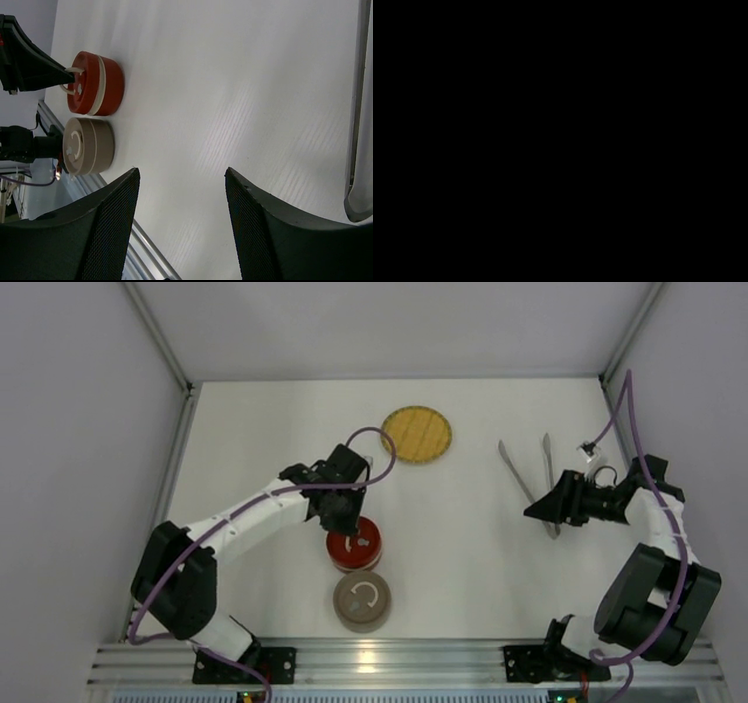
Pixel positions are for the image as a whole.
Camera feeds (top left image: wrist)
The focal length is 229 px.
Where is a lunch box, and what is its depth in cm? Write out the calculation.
Position in the image: (88, 146)
Opposite edges: (87, 174), (90, 118)
Span in the image = sqrt((90 - 87)**2 + (174 - 118)**2) = 56 px
Real span ~ 10.8 cm
Depth = focal length * real span / span in the image = 229 * 10.8 / 56 = 44.2 cm
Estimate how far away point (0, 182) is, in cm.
110.9
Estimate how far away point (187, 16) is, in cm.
31.7
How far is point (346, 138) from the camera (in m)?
0.189
